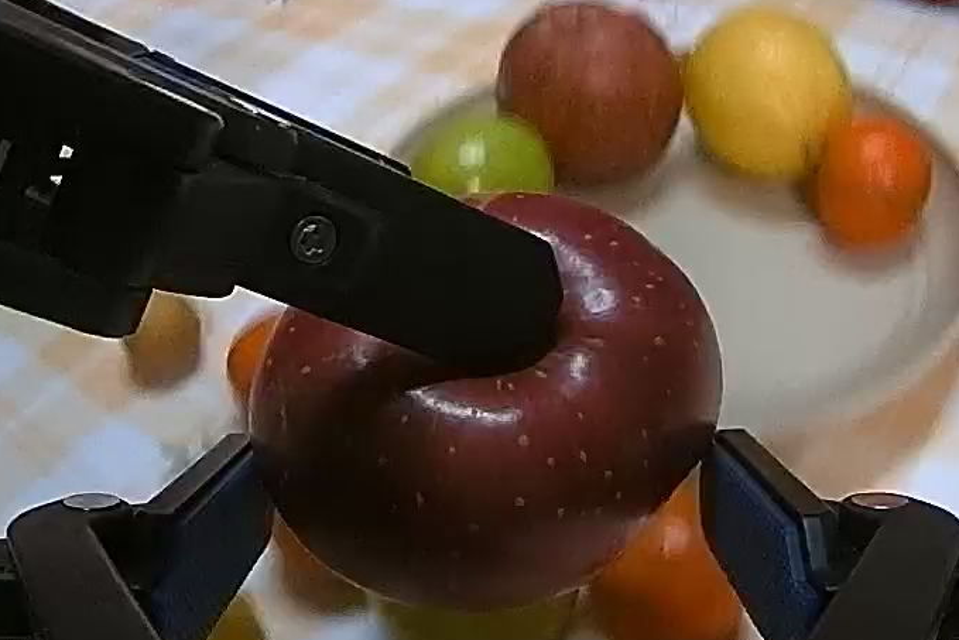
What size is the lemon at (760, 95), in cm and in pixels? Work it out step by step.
True size ≈ 5.6 cm
Opposite edges: (718, 162), (807, 23)
Size in pixels = √((807 − 718)² + (162 − 23)²) = 165 px
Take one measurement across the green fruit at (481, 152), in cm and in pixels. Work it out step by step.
True size ≈ 3.9 cm
Opposite edges: (417, 157), (545, 148)
Size in pixels = √((545 − 417)² + (157 − 148)²) = 128 px
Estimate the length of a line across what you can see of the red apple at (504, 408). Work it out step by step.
True size ≈ 5.8 cm
Opposite edges: (293, 528), (699, 298)
Size in pixels = √((699 − 293)² + (528 − 298)²) = 467 px
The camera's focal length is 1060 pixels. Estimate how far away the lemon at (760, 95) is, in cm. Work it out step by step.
Depth = focal length × true size / size in pixels = 1060 × 5.6 / 165 = 36.0 cm
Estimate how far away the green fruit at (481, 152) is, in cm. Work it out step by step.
Depth = focal length × true size / size in pixels = 1060 × 3.9 / 128 = 32.3 cm
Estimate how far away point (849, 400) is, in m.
0.254
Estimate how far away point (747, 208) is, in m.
0.345
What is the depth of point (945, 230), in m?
0.308
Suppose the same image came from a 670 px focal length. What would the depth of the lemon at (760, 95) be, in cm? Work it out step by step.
Depth = focal length × true size / size in pixels = 670 × 5.6 / 165 = 22.7 cm
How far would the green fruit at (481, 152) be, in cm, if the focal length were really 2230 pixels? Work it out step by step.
Depth = focal length × true size / size in pixels = 2230 × 3.9 / 128 = 67.9 cm
